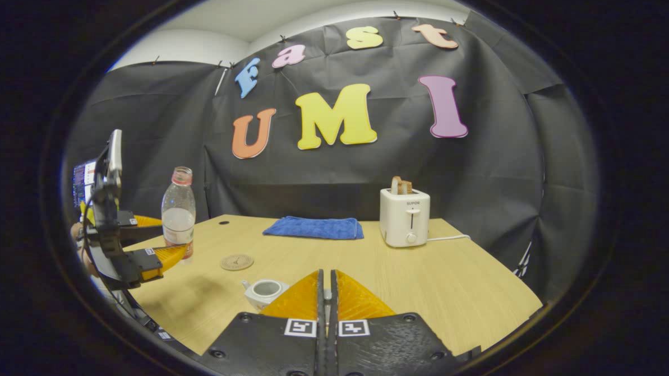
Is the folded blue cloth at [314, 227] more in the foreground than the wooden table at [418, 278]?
No
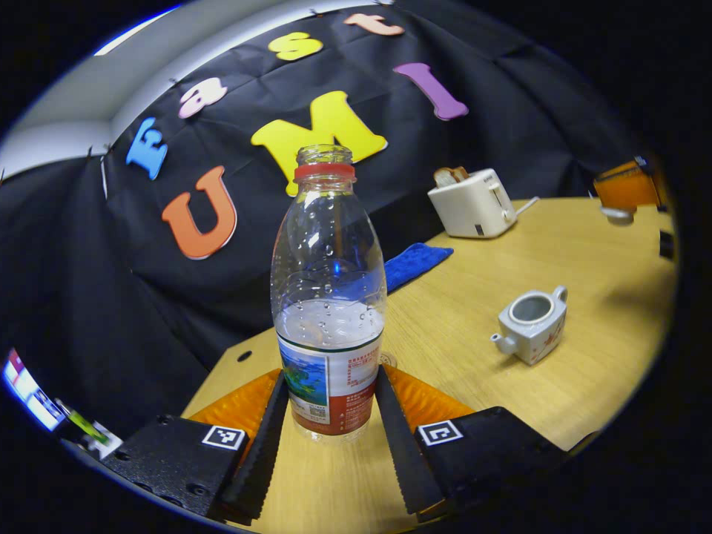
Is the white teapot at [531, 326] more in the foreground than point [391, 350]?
Yes
